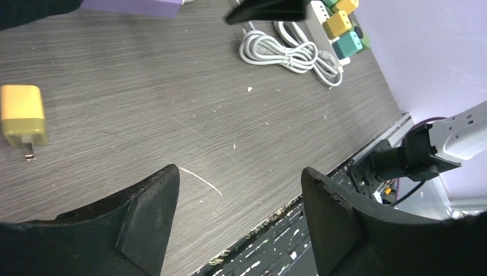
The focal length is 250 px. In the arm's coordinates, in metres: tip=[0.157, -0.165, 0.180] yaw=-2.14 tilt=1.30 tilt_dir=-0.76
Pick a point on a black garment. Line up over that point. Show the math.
Black garment: pixel (20, 11)
Spot straight below the gripper: (158, 200)
Gap right in the image ≈ -0.162 m
Gap up in the image ≈ 0.170 m
Image right, in the arm's axes = (cos(yaw), sin(yaw)) = (cos(-2.14), sin(-2.14)) = (-0.539, -0.842)
Image up, in the arm's axes = (-sin(yaw), cos(yaw)) = (0.842, -0.539)
Move = gap right * image right + gap up * image up = -0.162 * (-0.539, -0.842) + 0.170 * (0.842, -0.539) = (0.230, 0.045) m
Goal = tip + move = (0.157, -0.165) + (0.230, 0.045) = (0.387, -0.120) m
Distance to move = sqrt(0.230^2 + 0.045^2) = 0.234 m
Lined up before moving (within 0.02 m)? 0.234 >= 0.02, so no
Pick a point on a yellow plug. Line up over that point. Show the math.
Yellow plug: pixel (22, 118)
Spot straight below the gripper: (158, 200)
Gap right in the image ≈ -0.130 m
Gap up in the image ≈ 0.052 m
Image right, in the arm's axes = (cos(yaw), sin(yaw)) = (cos(-2.14), sin(-2.14)) = (-0.539, -0.842)
Image up, in the arm's axes = (-sin(yaw), cos(yaw)) = (0.842, -0.539)
Move = gap right * image right + gap up * image up = -0.130 * (-0.539, -0.842) + 0.052 * (0.842, -0.539) = (0.114, 0.081) m
Goal = tip + move = (0.157, -0.165) + (0.114, 0.081) = (0.271, -0.084) m
Distance to move = sqrt(0.114^2 + 0.081^2) = 0.140 m
Lined up before moving (within 0.02 m)? 0.140 >= 0.02, so no
